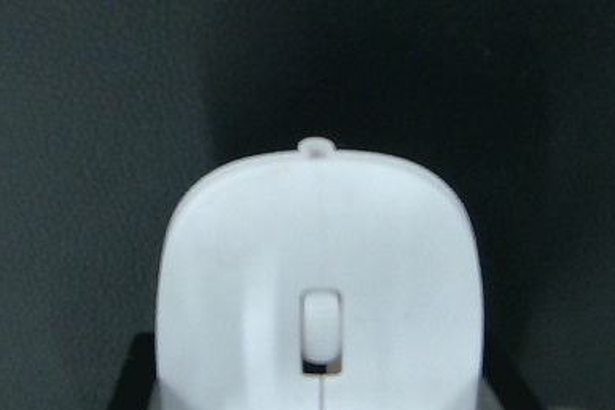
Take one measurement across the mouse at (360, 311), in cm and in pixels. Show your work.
True size ≈ 5.8 cm
Edge pixels: (156, 311), (481, 311)
Size in pixels = 481 - 156 = 325 px
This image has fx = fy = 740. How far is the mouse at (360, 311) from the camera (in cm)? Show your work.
Distance = focal length * true size / size in pixels = 740 * 5.8 / 325 = 13.2 cm
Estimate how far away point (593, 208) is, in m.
0.16
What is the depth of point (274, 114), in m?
0.15
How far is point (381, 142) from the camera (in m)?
0.15
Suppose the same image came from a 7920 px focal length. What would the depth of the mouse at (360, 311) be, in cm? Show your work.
Distance = focal length * true size / size in pixels = 7920 * 5.8 / 325 = 141.3 cm
